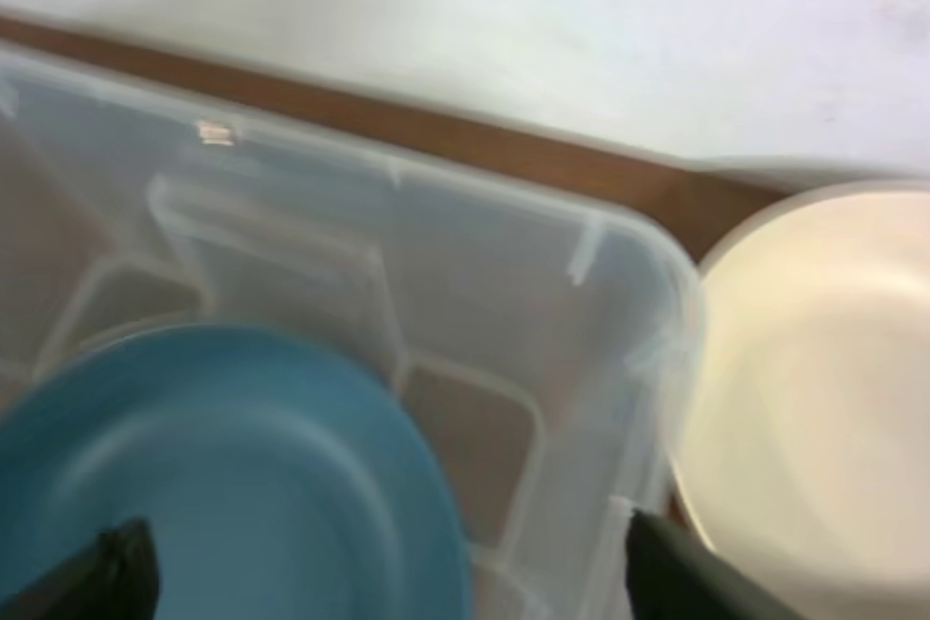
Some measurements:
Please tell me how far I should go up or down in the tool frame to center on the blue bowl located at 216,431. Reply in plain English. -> In the gripper's frame, the vertical correction needed to align with the blue bowl located at 216,431 is 3.0 in down.
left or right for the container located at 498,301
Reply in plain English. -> Relative to my fingers, the container located at 498,301 is on my right.
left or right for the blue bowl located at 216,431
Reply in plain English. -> Relative to my fingers, the blue bowl is on my left.
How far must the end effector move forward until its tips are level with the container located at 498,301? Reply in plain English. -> For the fingertips to be even with the container located at 498,301, the arm must advance 4.9 in.
